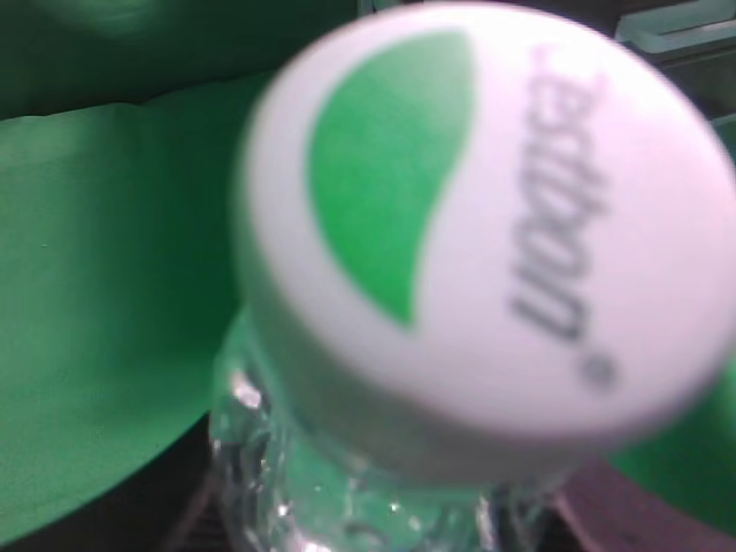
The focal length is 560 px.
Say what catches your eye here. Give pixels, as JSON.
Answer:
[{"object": "water bottle", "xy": [483, 230]}]

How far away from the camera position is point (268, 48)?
614mm

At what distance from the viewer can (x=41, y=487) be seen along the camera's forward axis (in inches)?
14.59

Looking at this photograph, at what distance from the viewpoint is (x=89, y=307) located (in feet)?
1.478

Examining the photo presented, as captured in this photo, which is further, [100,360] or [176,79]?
[176,79]

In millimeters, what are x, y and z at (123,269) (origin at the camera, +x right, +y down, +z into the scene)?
(-203, 10, 472)

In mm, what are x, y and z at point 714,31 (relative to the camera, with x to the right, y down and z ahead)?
(246, -160, 405)

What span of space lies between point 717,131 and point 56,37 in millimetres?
638

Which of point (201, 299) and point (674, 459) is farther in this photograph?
point (201, 299)

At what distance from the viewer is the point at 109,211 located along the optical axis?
51.0 centimetres

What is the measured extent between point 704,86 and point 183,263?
48.4 centimetres

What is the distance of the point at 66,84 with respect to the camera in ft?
1.868

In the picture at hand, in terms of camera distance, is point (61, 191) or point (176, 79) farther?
point (176, 79)

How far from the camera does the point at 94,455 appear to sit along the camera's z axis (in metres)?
0.382

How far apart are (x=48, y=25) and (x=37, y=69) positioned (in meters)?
0.050

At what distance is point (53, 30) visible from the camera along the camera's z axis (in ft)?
1.720

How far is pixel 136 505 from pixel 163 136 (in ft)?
1.800

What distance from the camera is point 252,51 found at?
61.0cm
